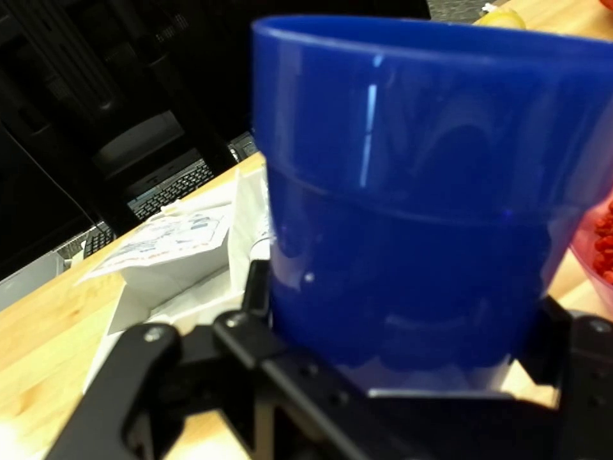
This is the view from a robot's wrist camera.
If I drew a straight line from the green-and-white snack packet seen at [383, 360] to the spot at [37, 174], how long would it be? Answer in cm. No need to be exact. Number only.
No green-and-white snack packet visible.
